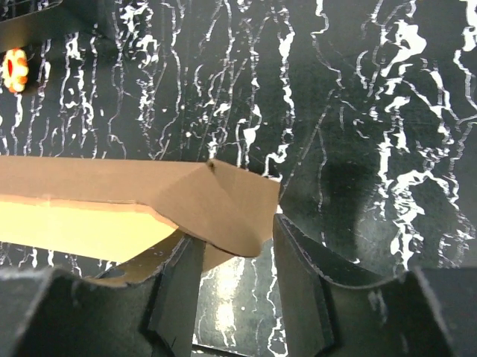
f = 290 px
<question>Please say if the cardboard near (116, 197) is on the left or right of the tool. Use a full sentence.</question>
<answer>Relative to the end effector, the cardboard falls on the left.</answer>
<question>How far is the cardboard from where the picture was taken? Answer in mm. Use a full sentence.</question>
<answer>Relative to the camera, the cardboard sits at a depth of 118 millimetres.</answer>
